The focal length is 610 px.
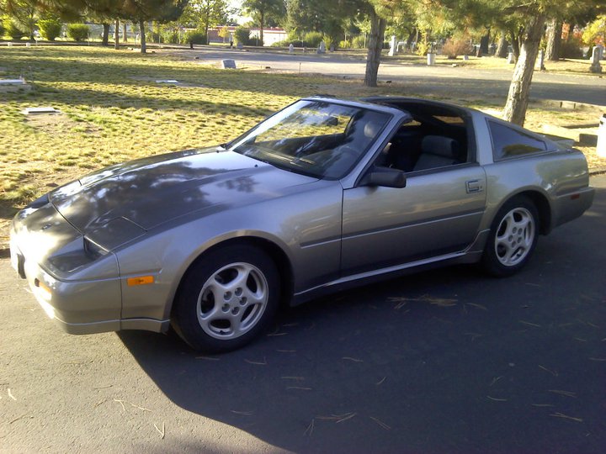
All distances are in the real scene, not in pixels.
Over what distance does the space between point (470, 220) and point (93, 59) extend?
1196 inches

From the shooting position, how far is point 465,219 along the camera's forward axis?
4770mm

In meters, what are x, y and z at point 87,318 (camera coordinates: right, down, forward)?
(-1.18, 0.50, 3.31)

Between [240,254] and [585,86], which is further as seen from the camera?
[585,86]

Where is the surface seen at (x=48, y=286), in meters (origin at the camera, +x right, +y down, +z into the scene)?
(-1.39, 0.32, 3.31)

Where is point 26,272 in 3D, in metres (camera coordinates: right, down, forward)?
(-1.65, 0.27, 3.63)

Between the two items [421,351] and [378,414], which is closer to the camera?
[378,414]

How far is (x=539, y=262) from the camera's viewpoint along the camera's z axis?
5.65m

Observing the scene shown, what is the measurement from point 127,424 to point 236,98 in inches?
575

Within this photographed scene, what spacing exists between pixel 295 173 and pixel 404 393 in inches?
66.4

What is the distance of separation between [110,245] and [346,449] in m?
1.69

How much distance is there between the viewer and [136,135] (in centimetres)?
1073

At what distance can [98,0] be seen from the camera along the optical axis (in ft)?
23.6

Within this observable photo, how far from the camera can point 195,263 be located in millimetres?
3551

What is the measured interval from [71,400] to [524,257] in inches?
151

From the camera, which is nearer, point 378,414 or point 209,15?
point 378,414

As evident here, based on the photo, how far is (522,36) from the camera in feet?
39.9

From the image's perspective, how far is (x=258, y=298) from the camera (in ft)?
12.6

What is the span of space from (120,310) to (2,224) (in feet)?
10.9

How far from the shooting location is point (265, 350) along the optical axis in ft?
12.7

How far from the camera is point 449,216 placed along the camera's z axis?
4.66 metres

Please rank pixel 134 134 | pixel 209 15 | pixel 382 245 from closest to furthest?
pixel 382 245 < pixel 134 134 < pixel 209 15

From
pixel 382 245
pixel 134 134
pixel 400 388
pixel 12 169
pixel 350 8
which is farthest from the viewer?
pixel 350 8
